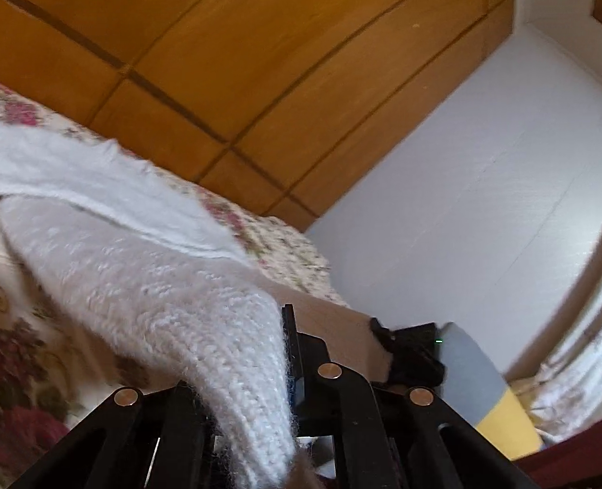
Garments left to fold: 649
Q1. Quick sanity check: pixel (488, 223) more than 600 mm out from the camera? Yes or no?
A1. Yes

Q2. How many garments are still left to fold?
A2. There are 649 garments left to fold.

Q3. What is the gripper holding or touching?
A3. A pale, fuzzy knitted fabric item

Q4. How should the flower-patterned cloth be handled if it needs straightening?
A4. Pinch it lightly near an edge and pull it slowly so that it doesn't bunch up or snag.

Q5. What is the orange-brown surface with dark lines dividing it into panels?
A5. Wooden panelling

